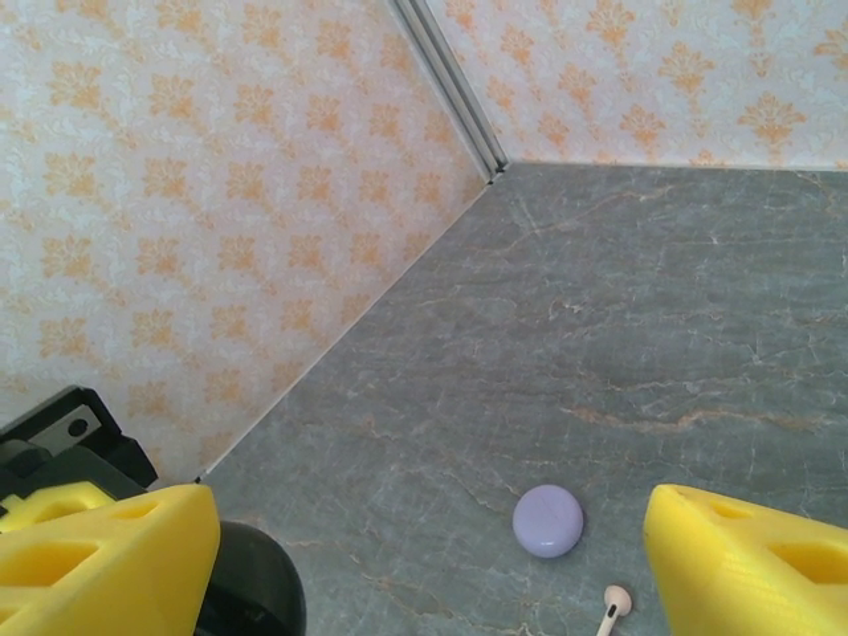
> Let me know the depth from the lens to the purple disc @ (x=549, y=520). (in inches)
13.9 in
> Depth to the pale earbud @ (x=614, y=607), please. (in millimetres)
305 mm
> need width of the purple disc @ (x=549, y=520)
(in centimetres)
4.8 cm
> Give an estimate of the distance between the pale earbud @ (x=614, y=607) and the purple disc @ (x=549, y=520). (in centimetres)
6.4 cm
